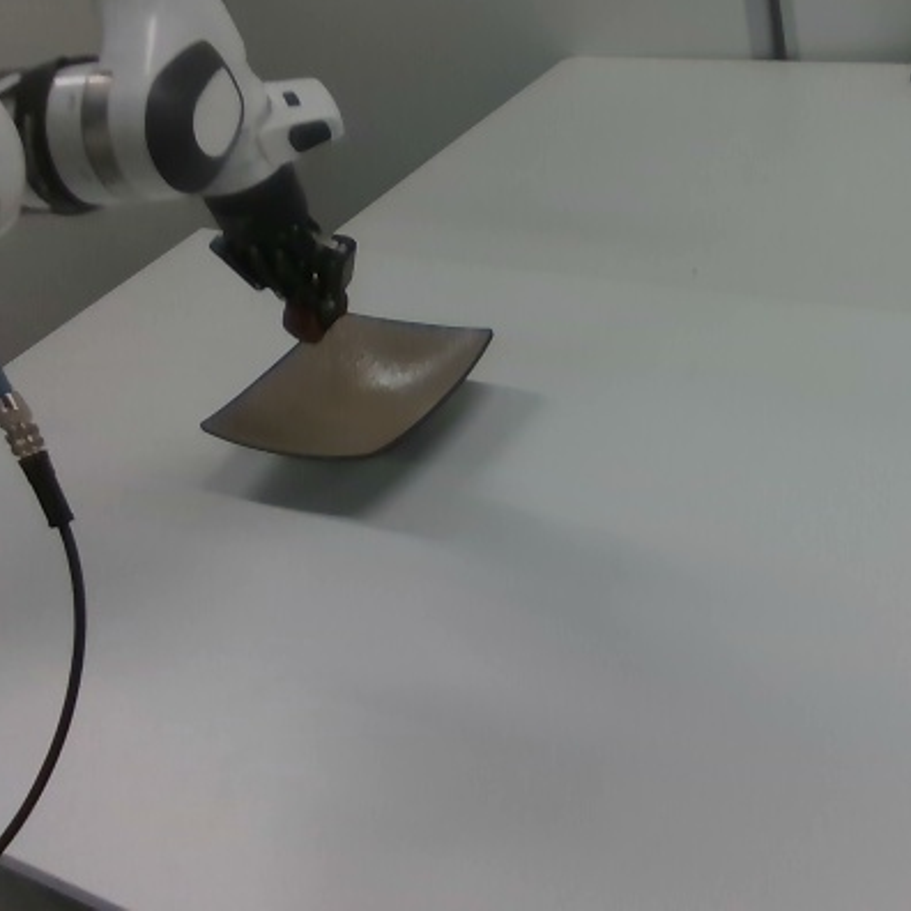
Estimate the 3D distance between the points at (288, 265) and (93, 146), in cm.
24.9
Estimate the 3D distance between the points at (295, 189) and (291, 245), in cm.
5.1
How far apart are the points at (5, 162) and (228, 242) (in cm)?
45.0
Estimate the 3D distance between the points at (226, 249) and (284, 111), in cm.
16.6
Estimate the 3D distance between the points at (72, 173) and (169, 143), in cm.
7.3
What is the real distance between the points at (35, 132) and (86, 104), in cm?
4.0
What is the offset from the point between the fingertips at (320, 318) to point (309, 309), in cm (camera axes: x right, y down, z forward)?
-1.1, -0.8, 0.4
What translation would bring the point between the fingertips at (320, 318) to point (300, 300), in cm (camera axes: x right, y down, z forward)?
-1.6, -1.6, -1.1
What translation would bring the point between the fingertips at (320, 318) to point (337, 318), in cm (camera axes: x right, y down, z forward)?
1.9, 0.1, -2.1
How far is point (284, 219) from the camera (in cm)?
112.5
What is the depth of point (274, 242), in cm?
116.2
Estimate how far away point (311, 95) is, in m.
1.108
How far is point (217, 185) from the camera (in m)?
1.077
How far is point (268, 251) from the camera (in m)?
1.175
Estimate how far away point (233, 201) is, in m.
1.099
